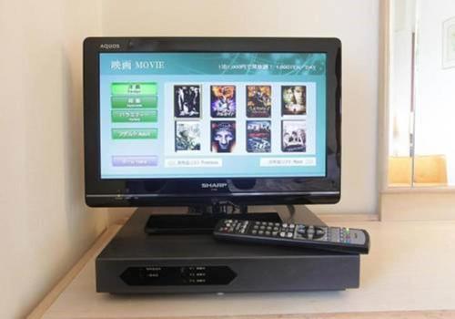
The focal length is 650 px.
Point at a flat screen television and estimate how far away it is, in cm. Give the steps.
Position in the image: (211, 121)
Endpoints: (85, 121), (340, 119)
Size in the image = √((340 - 85)² + (121 - 119)²) = 255 px
Real size ≈ 38.7 cm
Depth = focal length · real size / size in the image = 650 · 38.7 / 255 = 98.6 cm
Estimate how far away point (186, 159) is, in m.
0.98
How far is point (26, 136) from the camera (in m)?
0.83
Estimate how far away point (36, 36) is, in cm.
85.8
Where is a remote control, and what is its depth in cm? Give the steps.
Position in the image: (295, 235)
Endpoints: (215, 228), (368, 242)
Size in the image = √((368 - 215)² + (242 - 228)²) = 154 px
Real size ≈ 20.9 cm
Depth = focal length · real size / size in the image = 650 · 20.9 / 154 = 88.2 cm
